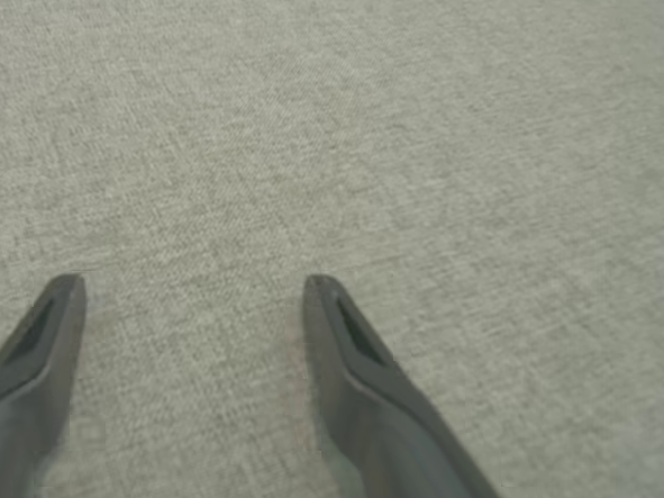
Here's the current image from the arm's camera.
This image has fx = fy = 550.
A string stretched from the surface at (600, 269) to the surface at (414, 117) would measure 57 mm.
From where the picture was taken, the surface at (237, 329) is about 101 mm away.
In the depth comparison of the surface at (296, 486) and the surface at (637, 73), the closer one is the surface at (296, 486).
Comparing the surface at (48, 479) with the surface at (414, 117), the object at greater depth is the surface at (414, 117).
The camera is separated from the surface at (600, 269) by 138 mm.
